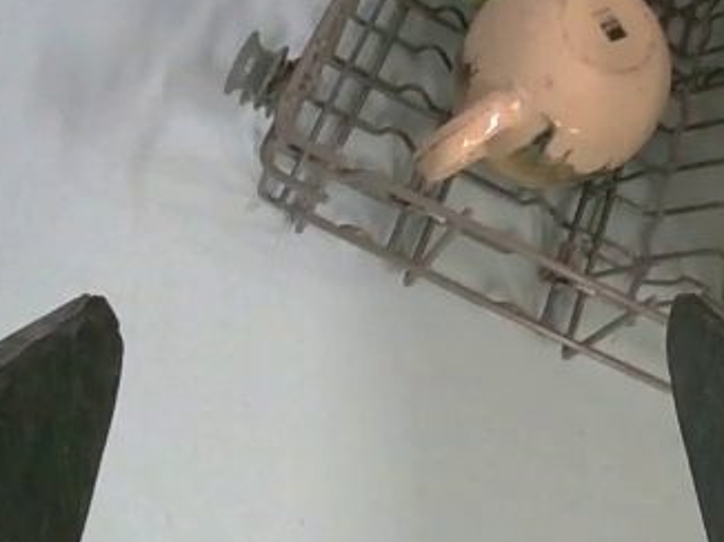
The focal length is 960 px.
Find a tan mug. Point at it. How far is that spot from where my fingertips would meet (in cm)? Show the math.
Where the fingertips would meet: at (384, 313), depth ≈ 14.9 cm
Tan mug: at (567, 65), depth ≈ 42.1 cm
Ahead = object depth - fingertip depth = 42.1 - 14.9 = 27.2 cm
Right of the fingertips ≈ 7.6 cm
Down from the fingertips ≈ -7.7 cm
Distance = √(ahead² + right² + down²) = √(27.2² + 7.6² + (-7.7)²) = 29.3 cm
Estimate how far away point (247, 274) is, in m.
0.444
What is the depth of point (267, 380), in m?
0.427
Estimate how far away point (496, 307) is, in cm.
46.4
